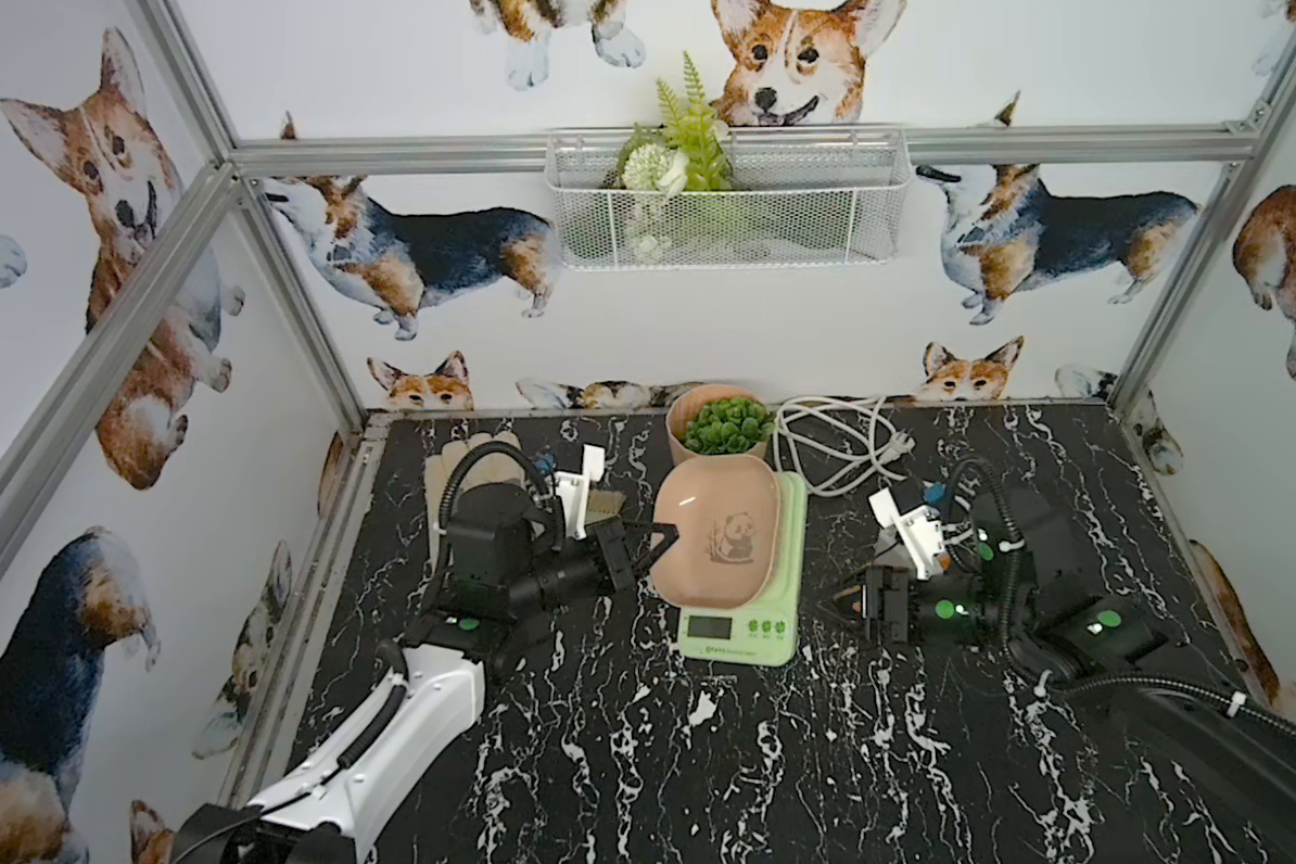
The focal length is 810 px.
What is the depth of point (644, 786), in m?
0.881
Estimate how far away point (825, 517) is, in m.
1.118
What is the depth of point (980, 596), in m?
0.659
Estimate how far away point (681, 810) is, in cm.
86.4
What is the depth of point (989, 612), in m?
0.650
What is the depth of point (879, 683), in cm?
95.6
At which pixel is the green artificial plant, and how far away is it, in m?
(721, 429), 1.027 m
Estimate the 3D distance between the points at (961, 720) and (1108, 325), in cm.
62.5
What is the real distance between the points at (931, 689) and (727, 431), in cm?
39.5
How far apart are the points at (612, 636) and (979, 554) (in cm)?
51.5
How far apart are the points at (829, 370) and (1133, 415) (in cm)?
48.2
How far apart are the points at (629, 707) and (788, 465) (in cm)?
42.0
